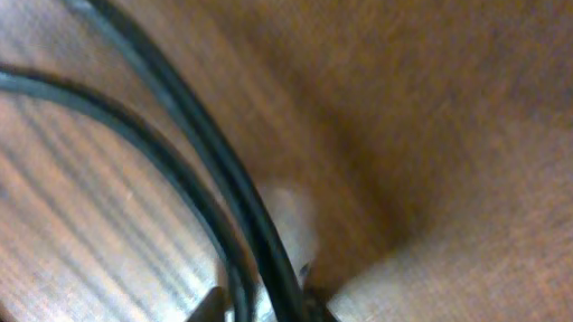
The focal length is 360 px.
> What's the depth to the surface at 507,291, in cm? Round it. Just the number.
10
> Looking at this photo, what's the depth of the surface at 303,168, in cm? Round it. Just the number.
9
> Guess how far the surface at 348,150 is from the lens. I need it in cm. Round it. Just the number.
8
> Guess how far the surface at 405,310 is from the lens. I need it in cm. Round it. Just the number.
10
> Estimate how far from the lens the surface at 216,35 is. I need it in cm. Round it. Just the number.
8
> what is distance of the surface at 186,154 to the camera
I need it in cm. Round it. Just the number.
8
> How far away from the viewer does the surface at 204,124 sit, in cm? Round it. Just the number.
8
